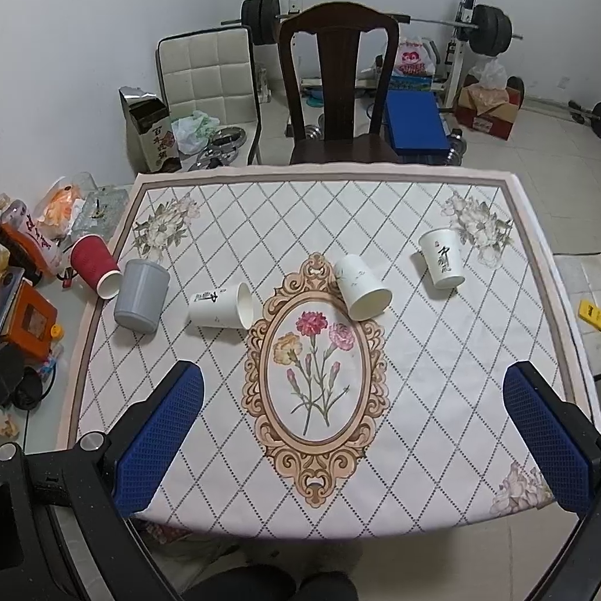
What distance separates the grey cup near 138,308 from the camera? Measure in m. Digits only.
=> 0.479
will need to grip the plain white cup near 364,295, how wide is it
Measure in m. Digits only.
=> 0.058
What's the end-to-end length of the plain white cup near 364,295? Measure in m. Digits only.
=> 0.102
